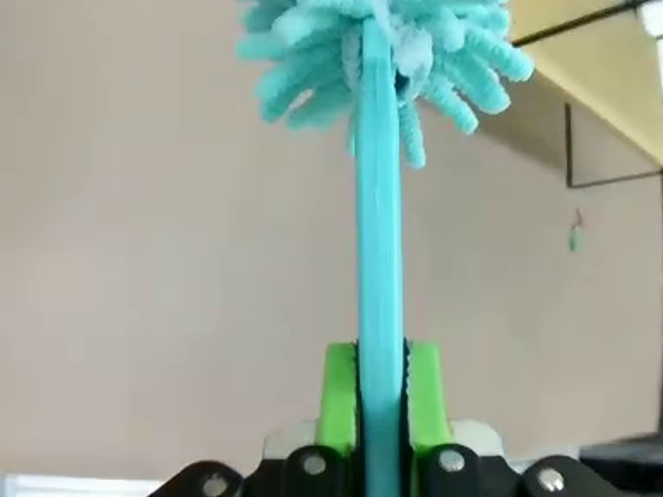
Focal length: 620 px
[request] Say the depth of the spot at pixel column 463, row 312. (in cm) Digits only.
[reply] 69.3
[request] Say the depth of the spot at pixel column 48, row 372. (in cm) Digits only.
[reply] 40.6
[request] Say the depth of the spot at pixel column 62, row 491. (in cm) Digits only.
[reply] 53.3
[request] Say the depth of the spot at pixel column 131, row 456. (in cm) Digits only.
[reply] 43.9
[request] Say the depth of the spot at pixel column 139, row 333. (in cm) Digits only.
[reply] 45.4
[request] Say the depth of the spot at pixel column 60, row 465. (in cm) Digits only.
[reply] 40.3
